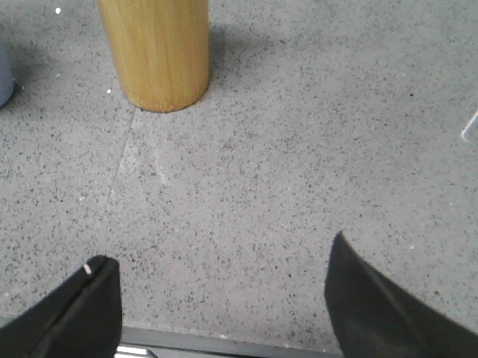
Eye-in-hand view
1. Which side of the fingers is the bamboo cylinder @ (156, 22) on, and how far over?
Probably 4 centimeters to the left.
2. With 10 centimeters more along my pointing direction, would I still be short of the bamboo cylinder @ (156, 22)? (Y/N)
Y
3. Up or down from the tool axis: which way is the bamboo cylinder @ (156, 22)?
Go up.
